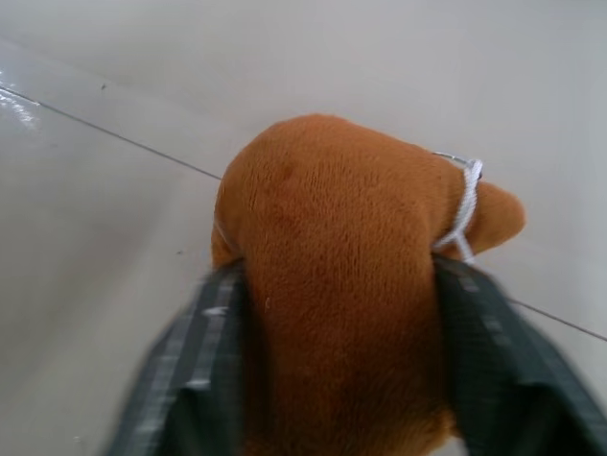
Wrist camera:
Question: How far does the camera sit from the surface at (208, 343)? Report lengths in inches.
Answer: 2.6 in

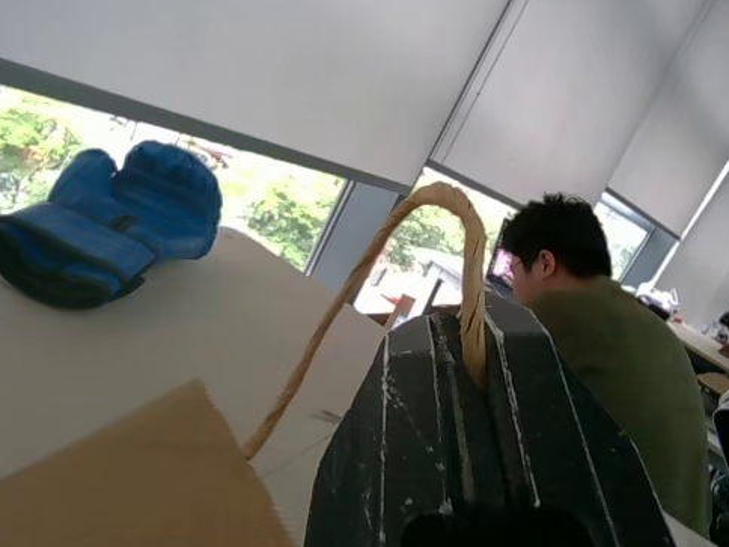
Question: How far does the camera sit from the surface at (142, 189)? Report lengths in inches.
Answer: 28.6 in

